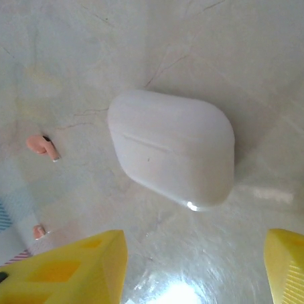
the closed white charging case at (172, 147) lateral displacement relative to the gripper:
0.8 centimeters to the left
Image up/down needed from the gripper's centerline for the closed white charging case at (172, 147):
up
the earbud at (43, 145) horizontal side vs hand:
left
gripper advance to level with the closed white charging case at (172, 147):
1.4 centimeters
gripper approach distance the earbud at (43, 145):
13.5 centimeters
